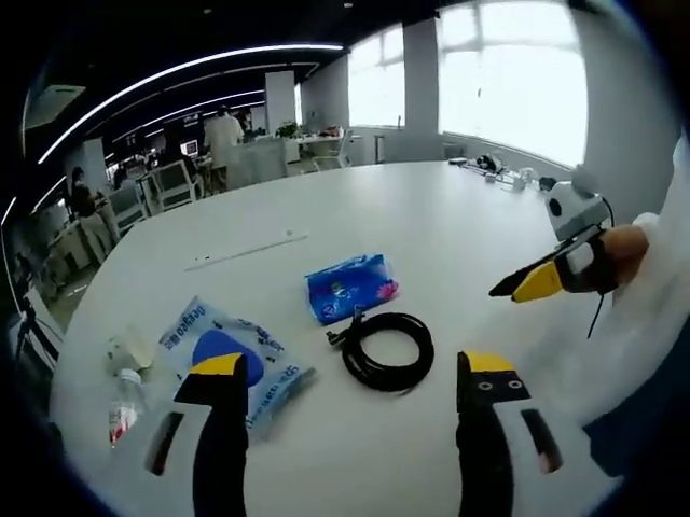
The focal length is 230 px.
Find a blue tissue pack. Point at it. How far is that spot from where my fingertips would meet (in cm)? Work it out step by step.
Where the fingertips would meet: pixel (347, 343), depth ≈ 12.4 cm
Blue tissue pack: pixel (350, 288), depth ≈ 33.4 cm
Forward = object depth - fingertip depth = 33.4 - 12.4 = 21.0 cm
Right of the fingertips ≈ 0.0 cm
Down from the fingertips ≈ -0.3 cm
Total distance = √(forward² + right² + down²) = √(21.0² + 0.0² + (-0.3)²) = 21.0 cm
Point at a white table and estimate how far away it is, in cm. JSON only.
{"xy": [431, 215], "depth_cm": 57.0}
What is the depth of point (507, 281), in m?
0.241
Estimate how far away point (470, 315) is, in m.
0.286
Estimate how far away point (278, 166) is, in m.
1.447
